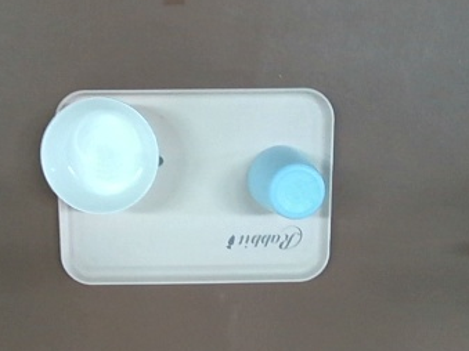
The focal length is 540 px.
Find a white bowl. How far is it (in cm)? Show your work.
Location: (98, 143)
Edges: (40, 155), (158, 155)
Size in pixels = 158 - 40 = 118 px
True size ≈ 12.1 cm
Distance from the camera = focal length * true size / size in pixels = 540 * 12.1 / 118 = 55.4 cm
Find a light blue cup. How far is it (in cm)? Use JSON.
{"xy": [285, 183], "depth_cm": 52.0}
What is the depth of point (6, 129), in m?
0.595
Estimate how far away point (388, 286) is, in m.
0.630
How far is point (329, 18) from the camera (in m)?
0.583
